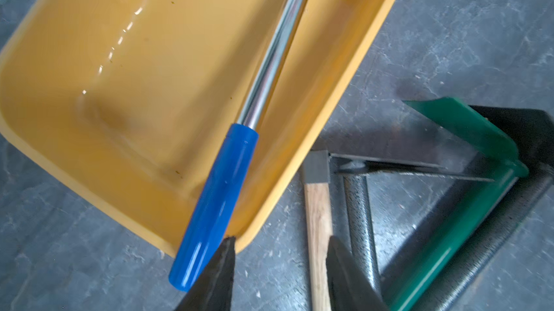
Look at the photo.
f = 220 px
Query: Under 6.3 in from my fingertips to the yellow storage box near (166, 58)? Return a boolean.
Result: false
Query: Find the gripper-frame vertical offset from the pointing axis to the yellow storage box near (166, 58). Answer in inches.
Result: up 1.8 in
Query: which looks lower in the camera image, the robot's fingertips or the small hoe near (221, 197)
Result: the robot's fingertips
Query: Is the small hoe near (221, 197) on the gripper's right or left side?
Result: left
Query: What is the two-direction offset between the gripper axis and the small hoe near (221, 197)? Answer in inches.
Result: left 1.6 in / down 0.9 in
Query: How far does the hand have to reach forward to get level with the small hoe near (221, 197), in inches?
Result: about 2.2 in
